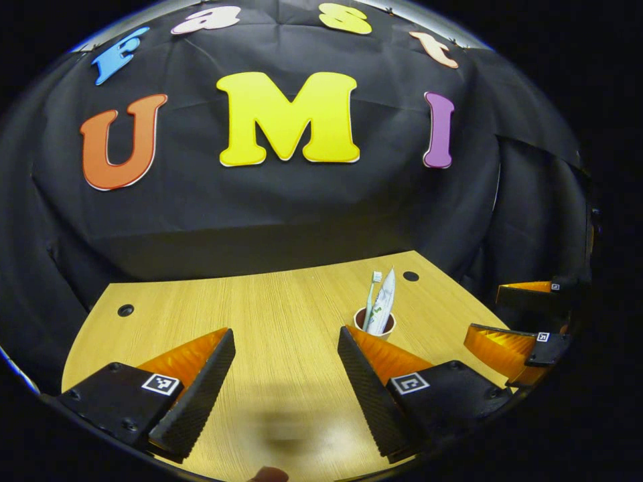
Which has the larger depth value, the point at (221, 278) or the point at (233, 149)? -> point at (221, 278)
Could you figure out which of the point at (284, 272) and the point at (151, 349) is farther away? -> point at (284, 272)
How far away does the point at (209, 197) sit from the point where this was shot, in meters? -> 0.358
what is distance between the point at (233, 149) and the point at (221, 278)
Use meters. -> 0.328
depth from camera for the point at (106, 232)
Use meters. -> 0.276
The point at (106, 232) to the point at (151, 349), how far, in meters? -> 0.290
